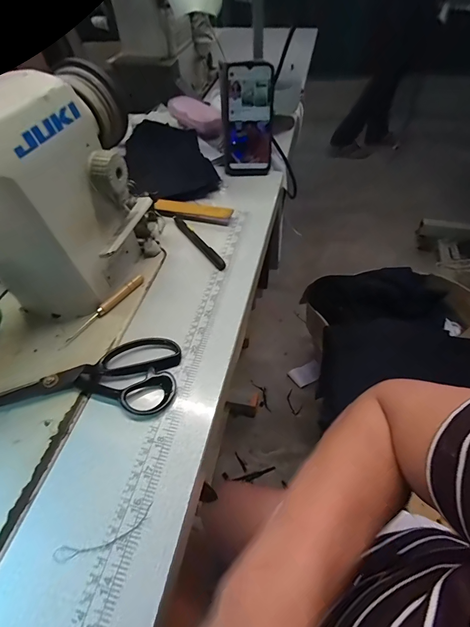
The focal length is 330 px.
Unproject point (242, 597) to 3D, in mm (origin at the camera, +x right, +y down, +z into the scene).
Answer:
(4, 155, 181)

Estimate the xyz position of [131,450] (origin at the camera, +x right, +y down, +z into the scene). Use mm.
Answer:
(-92, 121, 293)

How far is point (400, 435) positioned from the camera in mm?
240

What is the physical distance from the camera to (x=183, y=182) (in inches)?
21.32

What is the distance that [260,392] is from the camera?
1.134 m

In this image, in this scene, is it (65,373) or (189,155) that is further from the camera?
(189,155)

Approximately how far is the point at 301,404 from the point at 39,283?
3.106ft

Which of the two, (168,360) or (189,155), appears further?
(189,155)

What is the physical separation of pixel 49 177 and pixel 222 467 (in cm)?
91.4

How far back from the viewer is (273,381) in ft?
3.799

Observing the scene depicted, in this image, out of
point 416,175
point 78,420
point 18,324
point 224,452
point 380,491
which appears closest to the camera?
point 380,491

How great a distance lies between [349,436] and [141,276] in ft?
0.992

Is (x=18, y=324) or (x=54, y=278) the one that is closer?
(x=54, y=278)

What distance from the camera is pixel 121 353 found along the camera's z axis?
35.0cm

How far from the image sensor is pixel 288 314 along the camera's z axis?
4.509ft

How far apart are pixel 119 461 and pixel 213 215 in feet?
1.155

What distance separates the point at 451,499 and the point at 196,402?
20.9 centimetres

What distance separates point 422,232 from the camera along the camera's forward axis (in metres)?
1.581

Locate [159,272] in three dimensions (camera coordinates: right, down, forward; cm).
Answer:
(-10.1, -5.5, 44.3)

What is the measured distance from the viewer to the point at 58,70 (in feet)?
1.129

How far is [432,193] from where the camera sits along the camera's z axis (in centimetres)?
156.2

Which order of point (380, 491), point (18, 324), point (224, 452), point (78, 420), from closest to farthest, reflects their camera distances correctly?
point (380, 491)
point (78, 420)
point (18, 324)
point (224, 452)

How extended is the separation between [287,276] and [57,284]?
1466mm
